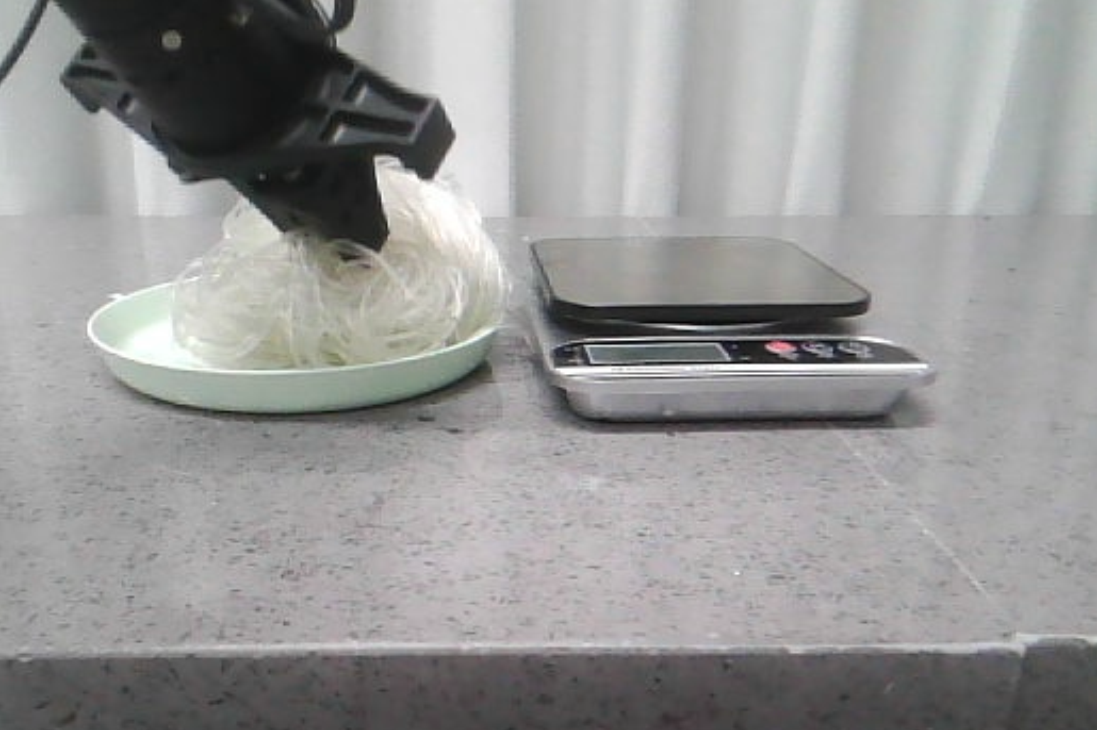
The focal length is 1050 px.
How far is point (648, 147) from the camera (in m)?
0.825
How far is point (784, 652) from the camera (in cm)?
26.1
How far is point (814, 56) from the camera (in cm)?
80.5
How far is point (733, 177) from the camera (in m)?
0.903
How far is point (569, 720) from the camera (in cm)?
26.7
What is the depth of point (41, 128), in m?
0.838
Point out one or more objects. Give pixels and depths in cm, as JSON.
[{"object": "silver black kitchen scale", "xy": [706, 328], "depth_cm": 43.3}]
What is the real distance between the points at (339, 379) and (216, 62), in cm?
12.0
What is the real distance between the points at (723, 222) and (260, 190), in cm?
63.8
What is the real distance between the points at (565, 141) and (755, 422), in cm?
58.1
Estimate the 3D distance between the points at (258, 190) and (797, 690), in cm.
24.3
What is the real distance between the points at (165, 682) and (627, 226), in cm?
67.4
